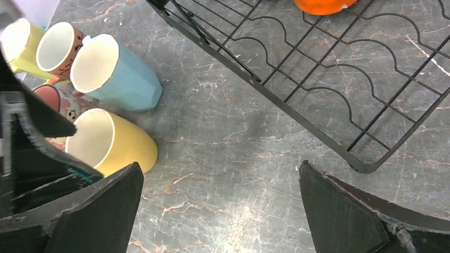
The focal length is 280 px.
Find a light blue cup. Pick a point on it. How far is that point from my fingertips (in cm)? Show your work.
Where the fingertips would meet: at (220, 169), depth ≈ 15.0 cm
Light blue cup: at (113, 77), depth ≈ 33.9 cm
Forward = object depth - fingertip depth = 33.9 - 15.0 = 18.9 cm
Right of the fingertips ≈ -13.2 cm
Down from the fingertips ≈ -9.1 cm
Total distance = √(forward² + right² + down²) = √(18.9² + (-13.2)² + (-9.1)²) = 24.8 cm
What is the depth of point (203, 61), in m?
0.42
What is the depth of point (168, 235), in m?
0.38
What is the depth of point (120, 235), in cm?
11.8
